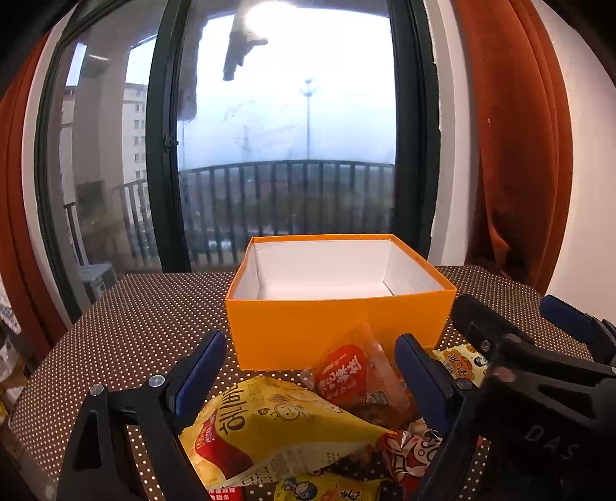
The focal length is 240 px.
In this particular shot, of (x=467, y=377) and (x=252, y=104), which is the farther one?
(x=252, y=104)

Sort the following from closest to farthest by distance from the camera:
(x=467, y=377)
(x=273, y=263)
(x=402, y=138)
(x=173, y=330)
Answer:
(x=467, y=377)
(x=173, y=330)
(x=273, y=263)
(x=402, y=138)

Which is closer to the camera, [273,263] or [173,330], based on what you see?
[173,330]

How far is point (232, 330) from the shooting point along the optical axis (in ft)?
0.870

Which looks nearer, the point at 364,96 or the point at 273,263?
the point at 273,263

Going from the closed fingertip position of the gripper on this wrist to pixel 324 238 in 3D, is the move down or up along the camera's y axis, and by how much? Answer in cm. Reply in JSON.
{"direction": "up", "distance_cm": 9.4}

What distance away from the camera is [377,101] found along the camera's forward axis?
0.588 metres

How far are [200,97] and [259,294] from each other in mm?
636

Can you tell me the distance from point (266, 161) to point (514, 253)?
2.557ft

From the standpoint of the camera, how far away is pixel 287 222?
74.3 centimetres

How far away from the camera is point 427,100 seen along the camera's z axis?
0.519m

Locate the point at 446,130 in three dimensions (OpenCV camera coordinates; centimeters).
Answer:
(39.5, -40.4, 53.0)

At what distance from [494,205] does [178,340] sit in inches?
31.13

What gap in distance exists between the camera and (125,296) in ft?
1.488

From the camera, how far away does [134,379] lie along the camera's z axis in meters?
0.252

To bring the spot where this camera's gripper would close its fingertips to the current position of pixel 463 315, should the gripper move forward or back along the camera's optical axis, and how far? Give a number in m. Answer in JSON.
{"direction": "back", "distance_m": 0.034}

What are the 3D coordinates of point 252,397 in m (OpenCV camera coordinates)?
(-0.046, 0.101, 0.161)

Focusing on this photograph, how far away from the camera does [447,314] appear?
0.943 feet

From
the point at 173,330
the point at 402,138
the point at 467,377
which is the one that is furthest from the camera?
the point at 402,138

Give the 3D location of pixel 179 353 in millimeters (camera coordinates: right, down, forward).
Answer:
(-211, 136, 318)

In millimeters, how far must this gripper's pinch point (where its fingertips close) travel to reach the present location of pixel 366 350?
128

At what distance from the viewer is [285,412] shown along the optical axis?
5.66 inches

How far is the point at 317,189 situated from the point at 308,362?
54.9 cm

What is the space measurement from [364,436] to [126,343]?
1.354ft

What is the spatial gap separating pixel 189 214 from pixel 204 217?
0.057 m

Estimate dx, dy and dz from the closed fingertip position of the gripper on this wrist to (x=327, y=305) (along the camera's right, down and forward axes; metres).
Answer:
(0.017, 0.006, 0.125)

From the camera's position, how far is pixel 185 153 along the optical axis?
61.4 cm
